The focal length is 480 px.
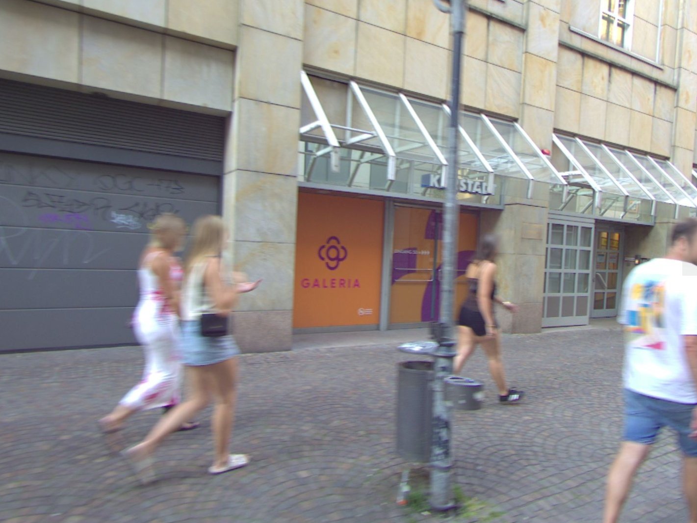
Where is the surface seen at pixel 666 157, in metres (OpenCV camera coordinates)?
(7.75, -2.43, 11.37)

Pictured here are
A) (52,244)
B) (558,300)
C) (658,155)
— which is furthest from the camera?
(658,155)

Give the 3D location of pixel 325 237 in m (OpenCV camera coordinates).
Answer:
(-0.38, -0.38, 8.22)

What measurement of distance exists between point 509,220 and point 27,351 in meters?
7.67

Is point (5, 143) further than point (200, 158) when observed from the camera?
No

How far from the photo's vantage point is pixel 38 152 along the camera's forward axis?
5.98 meters

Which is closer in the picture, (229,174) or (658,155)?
(229,174)

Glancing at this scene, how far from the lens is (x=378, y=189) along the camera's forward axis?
25.7 feet

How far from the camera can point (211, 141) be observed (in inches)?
269

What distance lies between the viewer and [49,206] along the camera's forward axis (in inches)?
241

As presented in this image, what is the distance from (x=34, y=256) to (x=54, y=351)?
1.13 metres

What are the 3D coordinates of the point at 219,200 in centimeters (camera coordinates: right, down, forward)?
(-178, -81, 685)

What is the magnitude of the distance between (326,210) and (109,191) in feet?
10.7

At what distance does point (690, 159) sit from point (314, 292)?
34.4 ft

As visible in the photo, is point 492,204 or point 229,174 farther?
point 492,204

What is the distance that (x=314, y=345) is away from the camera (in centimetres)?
792

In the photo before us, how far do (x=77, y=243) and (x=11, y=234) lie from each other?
26.6 inches

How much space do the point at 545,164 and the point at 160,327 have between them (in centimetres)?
704

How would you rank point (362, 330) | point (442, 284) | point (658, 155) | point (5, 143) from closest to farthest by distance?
point (442, 284) < point (5, 143) < point (362, 330) < point (658, 155)

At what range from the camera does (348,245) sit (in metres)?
8.44

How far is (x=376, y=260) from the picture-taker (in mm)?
8686

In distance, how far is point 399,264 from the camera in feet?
29.3

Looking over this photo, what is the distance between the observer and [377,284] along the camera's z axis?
8761mm
